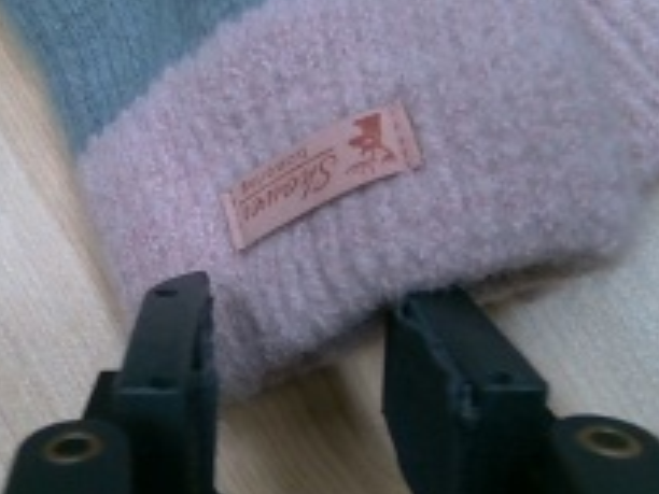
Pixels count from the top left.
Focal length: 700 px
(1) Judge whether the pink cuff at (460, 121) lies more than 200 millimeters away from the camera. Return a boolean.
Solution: False
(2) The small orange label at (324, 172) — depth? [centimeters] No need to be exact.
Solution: 11 centimeters, roughly.
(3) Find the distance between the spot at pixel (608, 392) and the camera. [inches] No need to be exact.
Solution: I'd estimate 5 inches.
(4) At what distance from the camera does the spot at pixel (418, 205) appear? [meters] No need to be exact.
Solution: Roughly 0.11 meters from the viewpoint.
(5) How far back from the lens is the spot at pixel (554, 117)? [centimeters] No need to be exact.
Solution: Depth: 11 centimeters.
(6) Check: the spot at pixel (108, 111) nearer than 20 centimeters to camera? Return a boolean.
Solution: True
